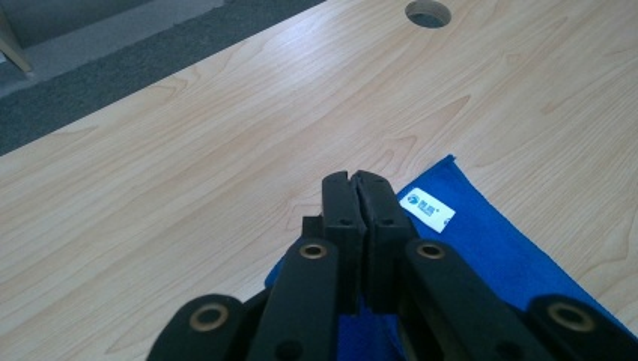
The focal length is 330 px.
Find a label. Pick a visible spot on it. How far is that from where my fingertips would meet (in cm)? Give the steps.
Where the fingertips would meet: at (347, 202), depth ≈ 11.4 cm
Label: at (426, 208), depth ≈ 23.0 cm
Forward = object depth - fingertip depth = 23.0 - 11.4 = 11.6 cm
Right of the fingertips ≈ 6.6 cm
Down from the fingertips ≈ 1.2 cm
Straight-line distance = √(forward² + right² + down²) = √(11.6² + 6.6² + 1.2²) = 13.4 cm
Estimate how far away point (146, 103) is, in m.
0.28
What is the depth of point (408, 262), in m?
0.07
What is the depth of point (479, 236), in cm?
22.2
